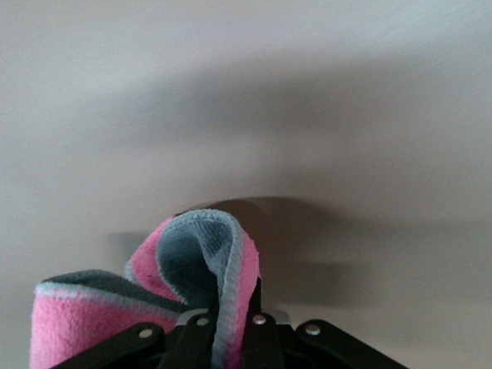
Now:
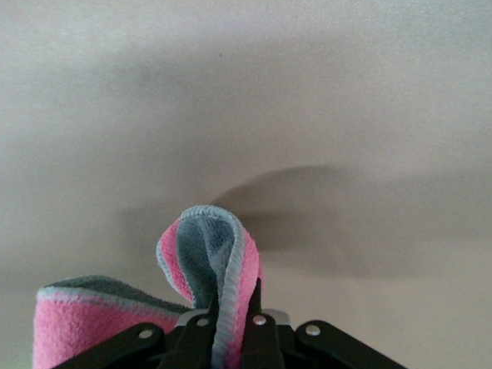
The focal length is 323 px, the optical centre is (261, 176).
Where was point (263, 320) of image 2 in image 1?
on the gripper
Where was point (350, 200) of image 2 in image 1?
[51, 268]
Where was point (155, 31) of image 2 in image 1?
out of view
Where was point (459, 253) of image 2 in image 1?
hidden
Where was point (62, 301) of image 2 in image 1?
moved
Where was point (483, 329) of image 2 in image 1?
out of view
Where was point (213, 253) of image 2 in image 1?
moved
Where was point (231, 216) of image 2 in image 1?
moved
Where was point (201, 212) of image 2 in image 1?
moved
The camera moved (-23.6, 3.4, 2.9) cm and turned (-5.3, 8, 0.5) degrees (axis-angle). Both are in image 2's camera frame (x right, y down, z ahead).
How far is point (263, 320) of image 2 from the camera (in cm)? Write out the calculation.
Same point in image 1: it moves with the camera, so can't triangulate
Depth by eye ~ 11.6 cm
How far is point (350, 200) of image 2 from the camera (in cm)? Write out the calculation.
Same point in image 1: (51, 268)
Lens distortion: small
Without the rotation = (51, 268) rotated by (5.3, -8, -0.5) degrees = (-13, 247)
Parallax in x = -13 - 350 = -363 px
Pixels from centre = -13 - 261 = -274 px
Depth = (focal length * move right - pixels from centre * move ahead) / parallax = (323 * (-23.6) - (-274) * 2.9) / (-363) = (-7622.8 - (-794.6)) / (-363) = -6828.2 / (-363) = 18.8 cm
